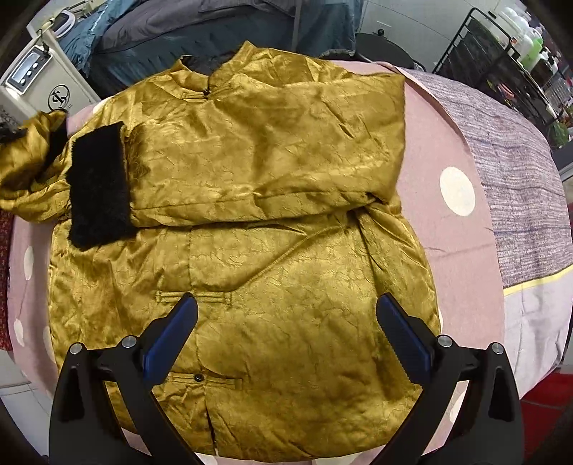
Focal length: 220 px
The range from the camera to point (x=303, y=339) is 172 mm.
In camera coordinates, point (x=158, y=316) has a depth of 169 mm.
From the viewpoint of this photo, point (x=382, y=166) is 172 mm away.
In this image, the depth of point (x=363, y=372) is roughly 164 mm.
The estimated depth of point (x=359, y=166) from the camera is 173 mm.
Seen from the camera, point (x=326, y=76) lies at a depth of 235 mm.
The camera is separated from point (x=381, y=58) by 581 mm.
